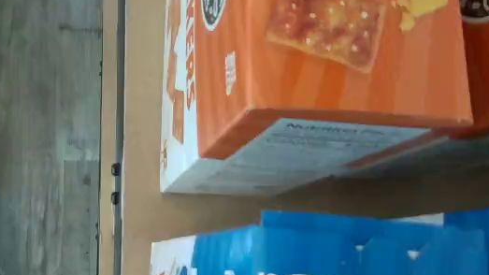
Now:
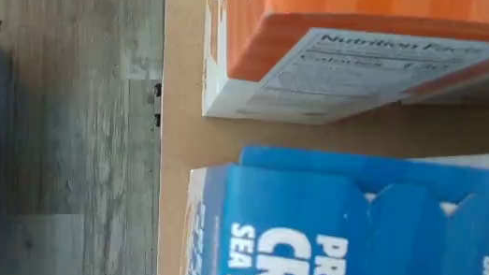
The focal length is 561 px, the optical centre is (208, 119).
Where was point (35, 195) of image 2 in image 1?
out of view
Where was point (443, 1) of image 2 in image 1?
[375, 99]
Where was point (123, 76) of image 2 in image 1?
[59, 157]
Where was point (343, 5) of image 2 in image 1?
[305, 102]
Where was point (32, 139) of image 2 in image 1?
out of view
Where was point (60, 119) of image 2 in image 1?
out of view
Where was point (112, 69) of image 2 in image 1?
[48, 151]
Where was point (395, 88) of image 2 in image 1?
[335, 163]
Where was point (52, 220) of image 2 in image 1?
out of view
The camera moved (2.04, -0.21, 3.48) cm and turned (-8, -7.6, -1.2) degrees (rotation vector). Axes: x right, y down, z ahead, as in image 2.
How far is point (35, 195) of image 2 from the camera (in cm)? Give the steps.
In image 1: out of view, so can't triangulate
Depth by eye ≈ 101.1 cm
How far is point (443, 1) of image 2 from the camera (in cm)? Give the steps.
In image 1: (375, 99)
Lens distortion: small
With the camera's turn undone = (375, 99) rotated by (8, 7.6, 1.2) degrees = (464, 21)
Parallax in x = 464 - 443 = 21 px
Pixels from centre = 464 - 208 = 256 px
Depth = (focal length * move right - pixels from centre * move ahead) / parallax = (561 * 2.04 - 256 * 3.48) / 21 = (1144.44 - 890.88) / 21 = 253.56 / 21 = 12.1 cm
